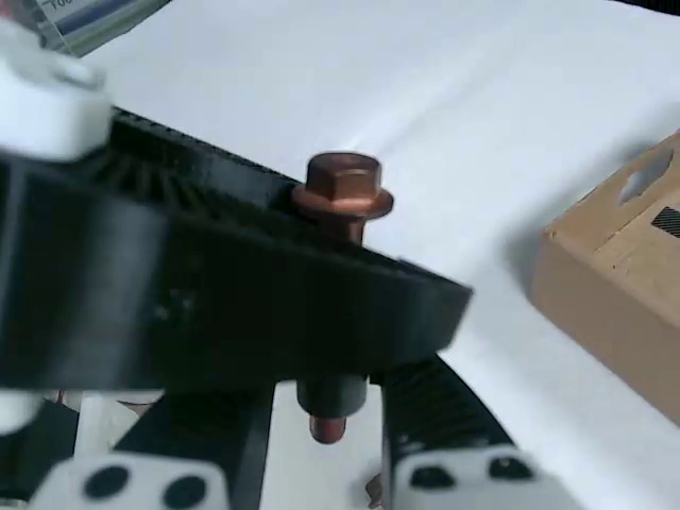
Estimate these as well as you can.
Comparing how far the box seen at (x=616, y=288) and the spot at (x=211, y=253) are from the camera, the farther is the box seen at (x=616, y=288).
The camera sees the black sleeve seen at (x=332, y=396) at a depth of 124 millimetres.
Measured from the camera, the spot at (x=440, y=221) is 314 millimetres away.
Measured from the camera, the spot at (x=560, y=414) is 233 millimetres away.
